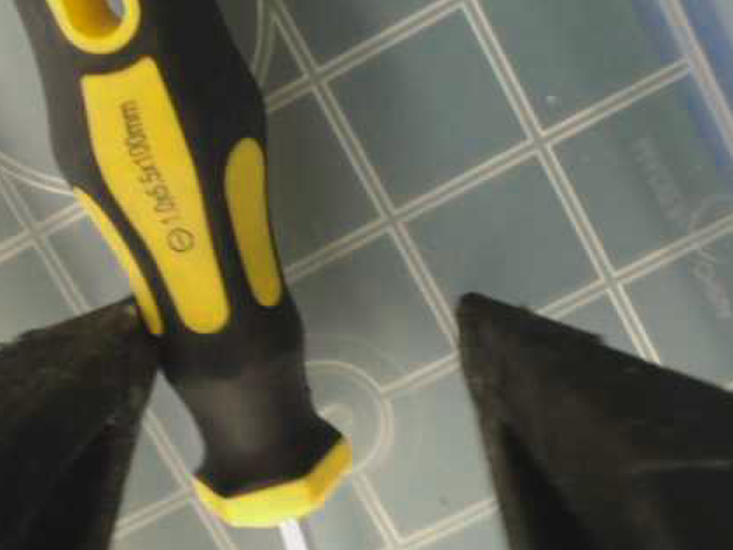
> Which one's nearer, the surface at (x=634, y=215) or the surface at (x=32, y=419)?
the surface at (x=32, y=419)
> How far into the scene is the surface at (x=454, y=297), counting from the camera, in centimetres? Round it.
17 centimeters
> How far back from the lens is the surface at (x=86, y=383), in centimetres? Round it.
12 centimeters
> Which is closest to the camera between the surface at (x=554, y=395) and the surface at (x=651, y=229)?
the surface at (x=554, y=395)
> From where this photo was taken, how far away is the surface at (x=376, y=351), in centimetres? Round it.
17 centimeters
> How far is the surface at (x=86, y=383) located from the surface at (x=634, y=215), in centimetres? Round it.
8 centimeters
